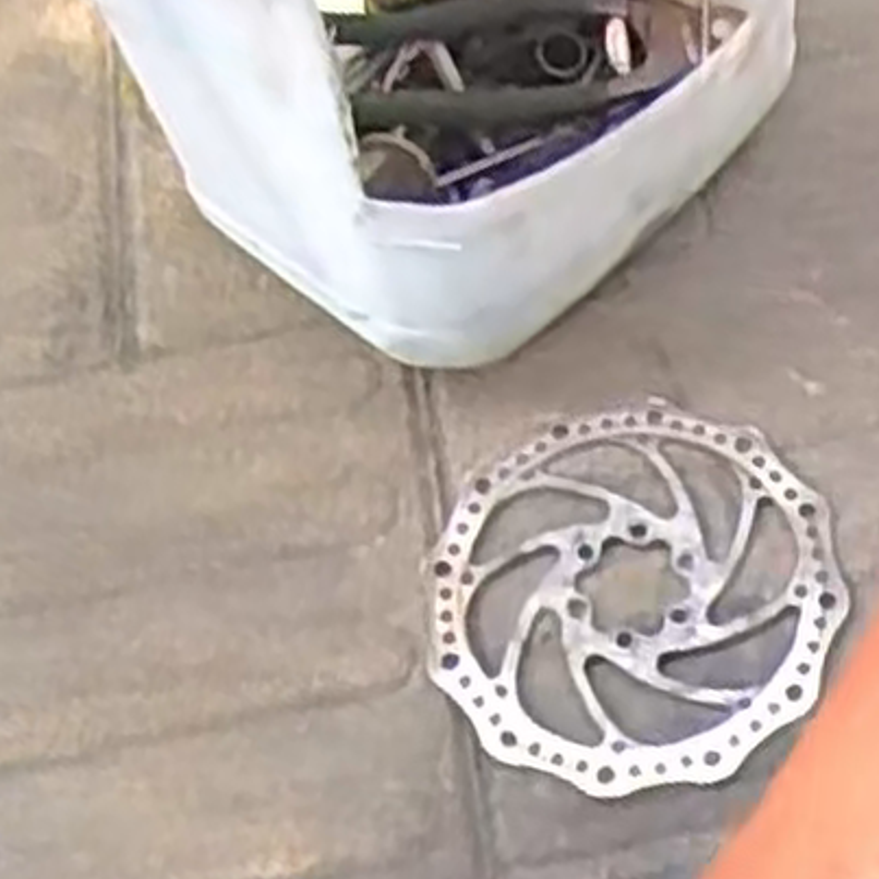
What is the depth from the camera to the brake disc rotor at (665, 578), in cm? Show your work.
Edges: (428, 602), (852, 602)
Actual span across the line of sight: about 15.7 cm
Span in pixels = 852 - 428 = 424 px
Focal length: about 1690 px
Distance from the camera = focal length * actual span / span in pixels = 1690 * 15.7 / 424 = 62.6 cm
